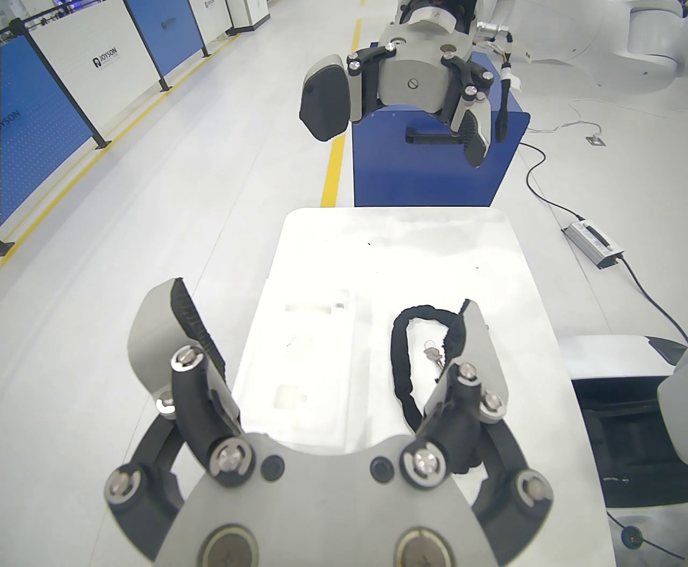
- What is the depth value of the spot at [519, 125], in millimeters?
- about 557 mm
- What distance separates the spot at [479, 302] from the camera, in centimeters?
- about 53.1 cm
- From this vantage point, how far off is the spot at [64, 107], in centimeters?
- about 215.9 cm
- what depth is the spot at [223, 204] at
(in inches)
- about 71.1 in
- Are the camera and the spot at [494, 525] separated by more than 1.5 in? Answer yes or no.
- yes
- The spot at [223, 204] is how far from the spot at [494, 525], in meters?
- about 2.028 m
